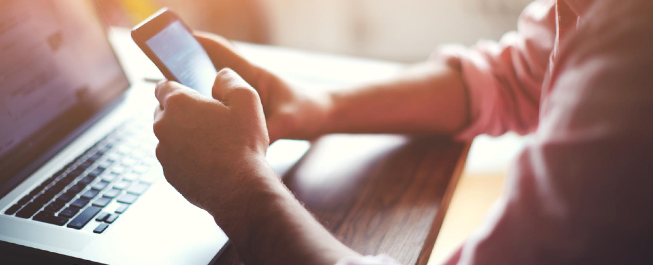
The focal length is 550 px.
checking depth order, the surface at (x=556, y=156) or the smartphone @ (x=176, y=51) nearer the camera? surface at (x=556, y=156)
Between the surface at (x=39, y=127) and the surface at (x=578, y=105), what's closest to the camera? surface at (x=578, y=105)
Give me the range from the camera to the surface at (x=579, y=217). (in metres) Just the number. 0.282
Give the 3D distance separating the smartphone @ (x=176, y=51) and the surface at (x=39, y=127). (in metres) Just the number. 0.144
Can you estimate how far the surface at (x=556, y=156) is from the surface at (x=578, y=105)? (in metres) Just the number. 0.028
